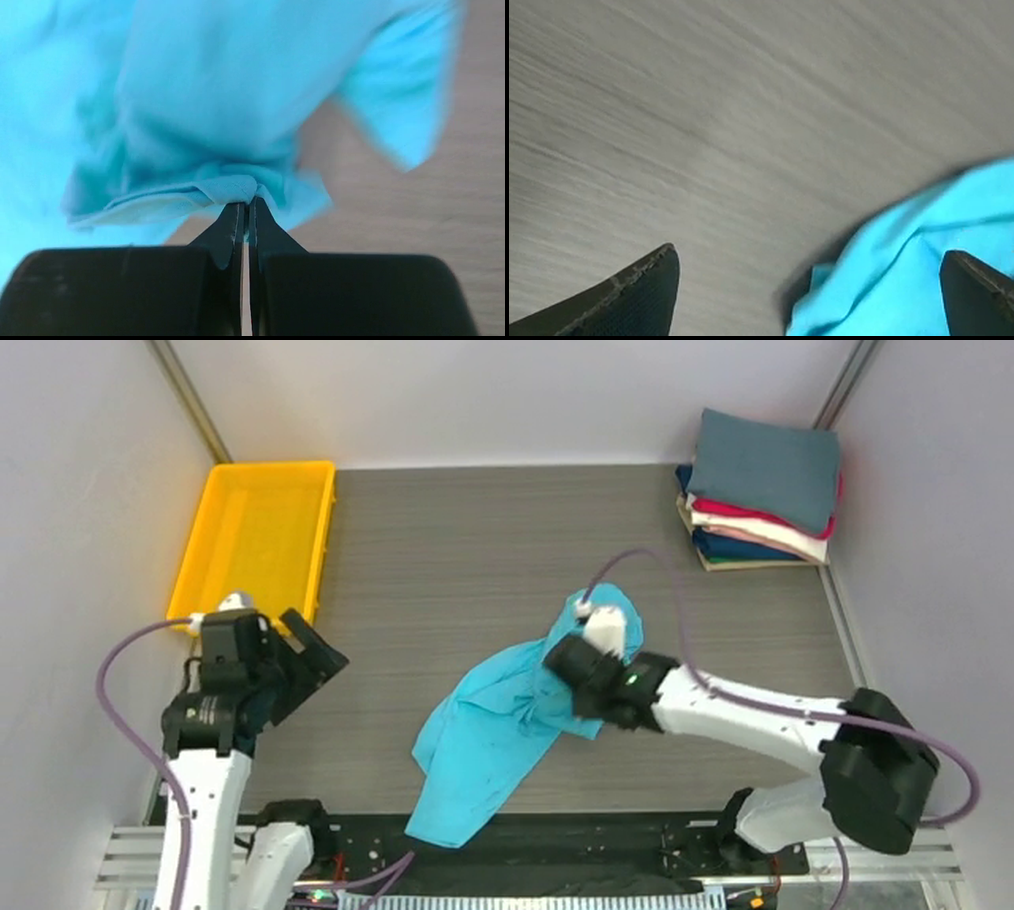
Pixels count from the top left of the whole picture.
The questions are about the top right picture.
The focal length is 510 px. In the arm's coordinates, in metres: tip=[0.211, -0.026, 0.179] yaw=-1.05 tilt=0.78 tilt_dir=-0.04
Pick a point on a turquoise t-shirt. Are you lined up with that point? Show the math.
Turquoise t-shirt: at (929, 282)
Going straight down, the gripper lands at: (680, 164)
Offset right in the image ≈ 0.179 m
Offset up in the image ≈ -0.105 m
Image right, in the arm's axes = (cos(yaw), sin(yaw)) = (cos(-1.05), sin(-1.05)) = (0.498, -0.867)
Image up, in the arm's axes = (-sin(yaw), cos(yaw)) = (0.867, 0.498)
Move = offset right · image right + offset up · image up = 0.179 · (0.498, -0.867) + (-0.105) · (0.867, 0.498) = (-0.002, -0.207) m
Target = tip + move = (0.211, -0.026) + (-0.002, -0.207) = (0.209, -0.233) m
Length of the move = √((-0.002)² + (-0.207)²) = 0.207 m
Lined up (within 0.02 m)? 0.207 ≥ 0.02, so no
